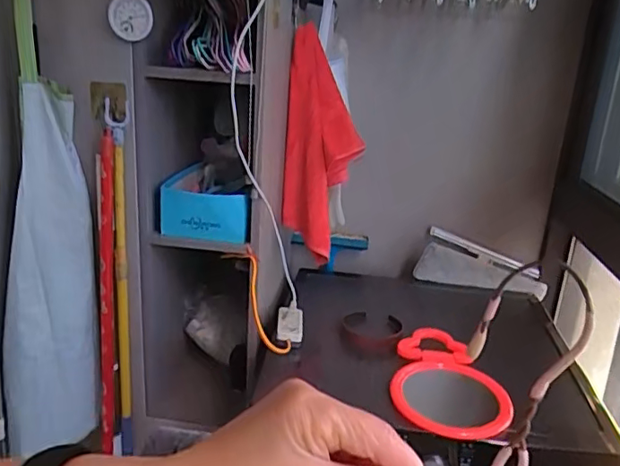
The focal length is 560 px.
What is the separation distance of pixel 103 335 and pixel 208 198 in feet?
1.173

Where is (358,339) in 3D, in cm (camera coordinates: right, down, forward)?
(9.7, 21.0, 110.8)

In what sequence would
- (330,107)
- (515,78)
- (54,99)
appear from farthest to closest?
(515,78)
(330,107)
(54,99)

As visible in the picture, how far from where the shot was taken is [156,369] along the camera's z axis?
53.75 inches

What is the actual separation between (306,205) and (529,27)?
0.637 metres

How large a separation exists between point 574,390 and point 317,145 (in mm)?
695

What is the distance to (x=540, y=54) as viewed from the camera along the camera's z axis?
4.286 ft

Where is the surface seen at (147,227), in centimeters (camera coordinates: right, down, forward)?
(-31.0, -1.1, 106.7)

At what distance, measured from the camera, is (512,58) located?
1.334 meters

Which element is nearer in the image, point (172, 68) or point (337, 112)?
point (172, 68)

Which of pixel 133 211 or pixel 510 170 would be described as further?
pixel 510 170

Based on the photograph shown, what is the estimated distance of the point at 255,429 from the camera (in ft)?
0.836

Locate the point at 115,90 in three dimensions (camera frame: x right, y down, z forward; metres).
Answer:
(-0.352, -0.256, 1.009)

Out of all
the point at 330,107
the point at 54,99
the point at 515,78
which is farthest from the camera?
the point at 515,78

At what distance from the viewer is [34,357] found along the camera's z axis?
1.101 meters

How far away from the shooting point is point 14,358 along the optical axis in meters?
1.097

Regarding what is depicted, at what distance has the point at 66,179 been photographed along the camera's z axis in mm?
1133

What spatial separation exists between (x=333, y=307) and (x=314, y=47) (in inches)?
23.94

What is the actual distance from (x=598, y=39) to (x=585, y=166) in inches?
12.88

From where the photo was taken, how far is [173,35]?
2.945 feet

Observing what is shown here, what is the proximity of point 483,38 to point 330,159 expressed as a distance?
1.547ft

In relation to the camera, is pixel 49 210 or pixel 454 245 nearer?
pixel 49 210

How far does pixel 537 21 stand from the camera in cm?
123.7
